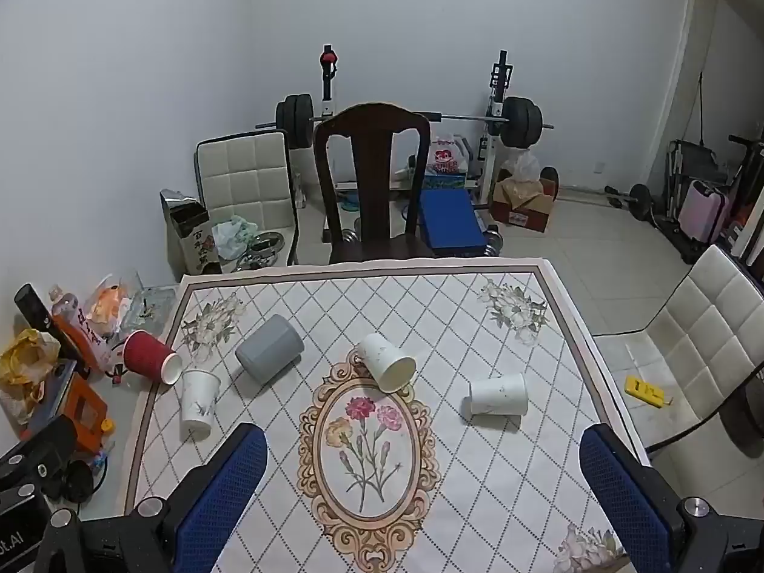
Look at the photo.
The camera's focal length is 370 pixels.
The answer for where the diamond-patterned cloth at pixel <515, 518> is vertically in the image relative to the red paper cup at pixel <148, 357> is down.
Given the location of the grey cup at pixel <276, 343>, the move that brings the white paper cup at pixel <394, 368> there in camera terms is 7.8 inches to the left, 1.5 inches up and 0.1 inches forward.
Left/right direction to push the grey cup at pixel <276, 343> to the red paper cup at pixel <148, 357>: left.
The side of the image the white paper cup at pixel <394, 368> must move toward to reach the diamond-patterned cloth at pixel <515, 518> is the right.
